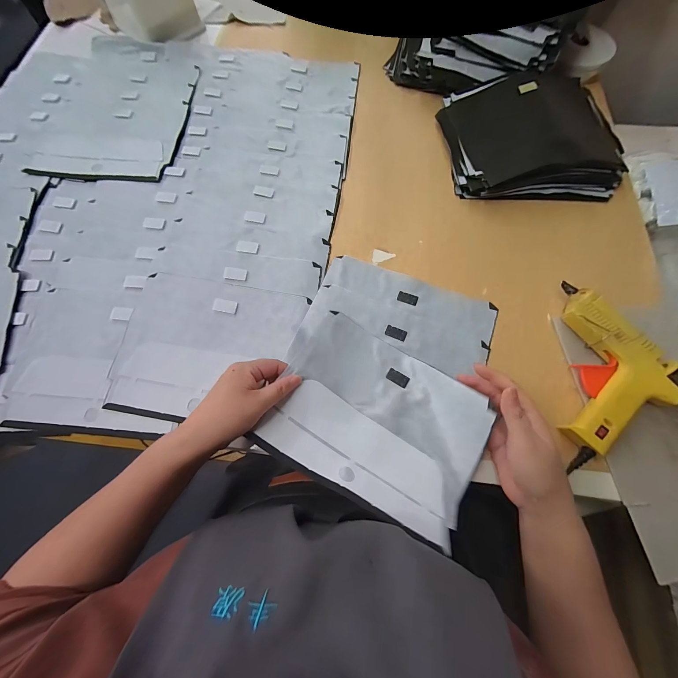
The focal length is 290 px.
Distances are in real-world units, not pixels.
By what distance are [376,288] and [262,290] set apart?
0.170 meters

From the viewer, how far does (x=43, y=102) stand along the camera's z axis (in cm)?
60.5

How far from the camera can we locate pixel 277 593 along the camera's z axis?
0.185 m

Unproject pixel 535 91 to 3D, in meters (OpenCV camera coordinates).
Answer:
(0.328, -0.412, 0.478)

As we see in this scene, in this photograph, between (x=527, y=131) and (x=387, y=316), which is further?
(x=527, y=131)

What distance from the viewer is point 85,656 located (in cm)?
15.8

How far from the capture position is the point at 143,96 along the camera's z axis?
1.936 feet

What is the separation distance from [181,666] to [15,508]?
0.850m

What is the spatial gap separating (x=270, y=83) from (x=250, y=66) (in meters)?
0.081

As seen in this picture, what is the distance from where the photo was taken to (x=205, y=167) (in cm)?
50.6

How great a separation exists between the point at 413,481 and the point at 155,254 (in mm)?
485

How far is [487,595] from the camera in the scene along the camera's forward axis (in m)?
0.226

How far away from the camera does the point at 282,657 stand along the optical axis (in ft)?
0.534

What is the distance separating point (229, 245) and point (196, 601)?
421mm

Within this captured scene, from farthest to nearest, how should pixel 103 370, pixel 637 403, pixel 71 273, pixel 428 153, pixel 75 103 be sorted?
pixel 75 103 > pixel 428 153 > pixel 71 273 > pixel 103 370 > pixel 637 403

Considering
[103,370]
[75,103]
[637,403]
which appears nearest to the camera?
[637,403]

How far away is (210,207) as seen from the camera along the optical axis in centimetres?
47.5

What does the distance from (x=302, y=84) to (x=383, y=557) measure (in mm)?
788

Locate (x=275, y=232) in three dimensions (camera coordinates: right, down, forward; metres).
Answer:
(-0.102, -0.171, 0.462)

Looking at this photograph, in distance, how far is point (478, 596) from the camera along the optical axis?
0.221m

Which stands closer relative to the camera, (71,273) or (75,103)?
(71,273)

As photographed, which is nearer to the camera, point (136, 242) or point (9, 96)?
point (136, 242)

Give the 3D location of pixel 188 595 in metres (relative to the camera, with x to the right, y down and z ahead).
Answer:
(-0.097, 0.165, 0.185)
